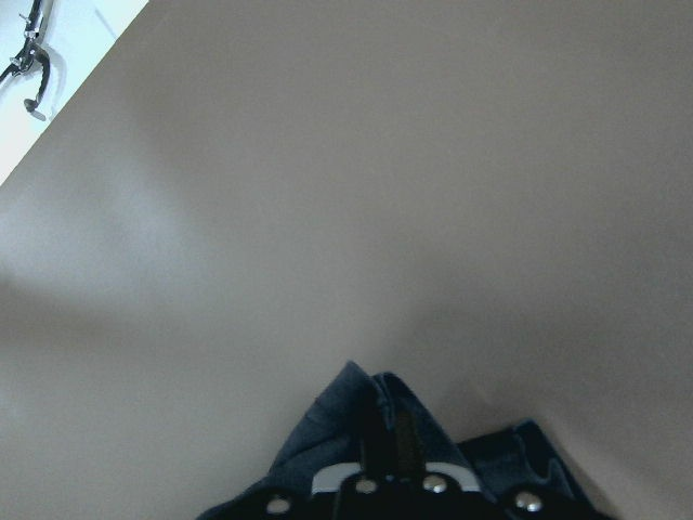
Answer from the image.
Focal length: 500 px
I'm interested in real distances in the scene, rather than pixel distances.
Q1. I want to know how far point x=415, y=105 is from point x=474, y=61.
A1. Estimated: 0.035 metres.

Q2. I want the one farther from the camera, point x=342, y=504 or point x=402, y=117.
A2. Point x=402, y=117.

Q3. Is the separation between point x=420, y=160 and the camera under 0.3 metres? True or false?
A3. True

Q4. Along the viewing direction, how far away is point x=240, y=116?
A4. About 0.319 metres.

